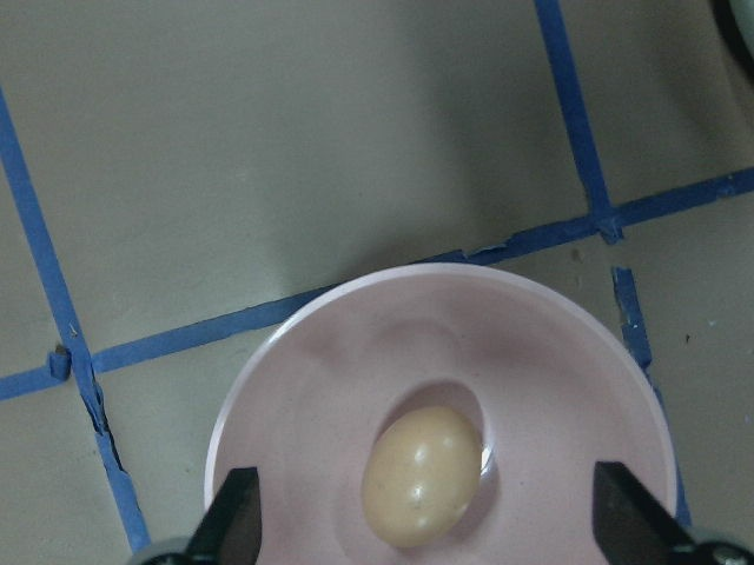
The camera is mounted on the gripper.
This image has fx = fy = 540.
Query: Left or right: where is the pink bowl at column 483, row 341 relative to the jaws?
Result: right
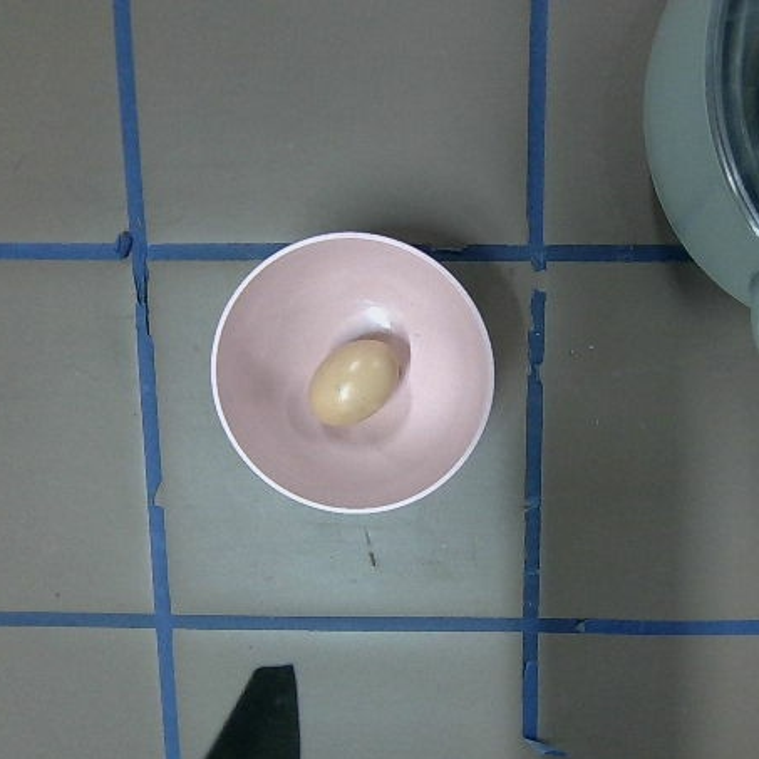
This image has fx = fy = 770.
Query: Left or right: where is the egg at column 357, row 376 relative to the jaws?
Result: left
